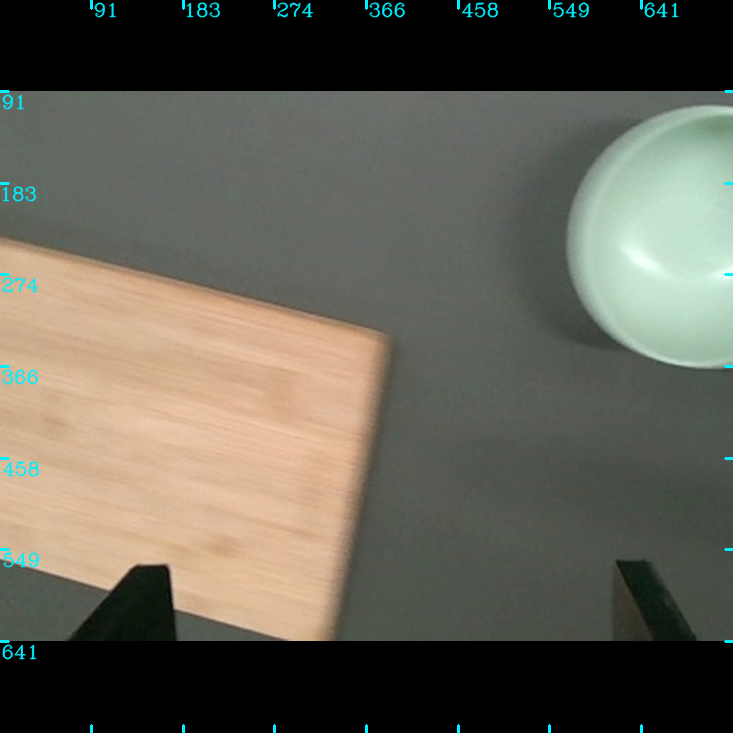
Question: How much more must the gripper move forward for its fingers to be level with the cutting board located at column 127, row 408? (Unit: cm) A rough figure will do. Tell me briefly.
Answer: 34 centimetres forward.

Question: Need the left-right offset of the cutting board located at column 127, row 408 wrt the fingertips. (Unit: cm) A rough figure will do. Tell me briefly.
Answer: Roughly 20 centimetres left for the cutting board located at column 127, row 408.

